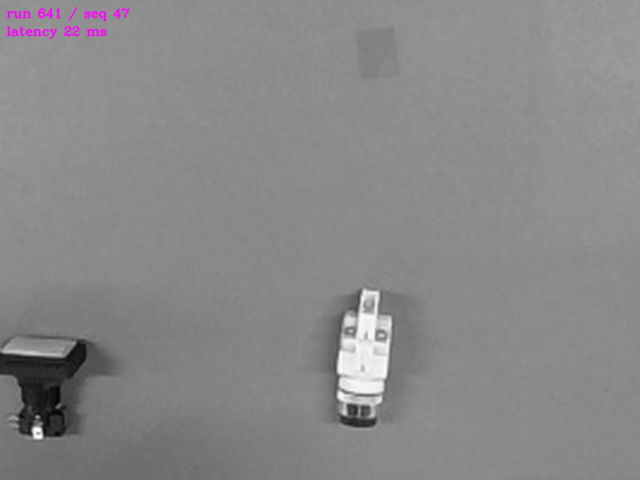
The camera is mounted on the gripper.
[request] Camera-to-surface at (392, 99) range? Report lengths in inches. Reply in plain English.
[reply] Roughly 22.5 inches from the viewpoint.
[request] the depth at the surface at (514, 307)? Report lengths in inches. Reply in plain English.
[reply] It's about 22.6 inches away.
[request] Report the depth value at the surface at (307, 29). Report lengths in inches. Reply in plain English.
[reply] 22.5 inches, roughly.
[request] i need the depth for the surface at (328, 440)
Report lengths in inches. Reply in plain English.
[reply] Depth: 23.2 inches.
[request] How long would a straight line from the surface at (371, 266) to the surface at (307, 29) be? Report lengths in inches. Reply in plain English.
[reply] About 5.9 inches.
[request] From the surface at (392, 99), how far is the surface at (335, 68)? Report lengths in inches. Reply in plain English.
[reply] ~1.6 inches
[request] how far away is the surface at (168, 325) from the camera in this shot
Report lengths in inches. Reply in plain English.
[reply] The surface at (168, 325) sits about 23.3 inches away.
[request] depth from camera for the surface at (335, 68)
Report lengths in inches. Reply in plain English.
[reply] 22.5 inches.
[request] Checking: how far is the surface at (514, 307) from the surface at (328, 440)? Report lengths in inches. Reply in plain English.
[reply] Roughly 5.8 inches in a straight line.
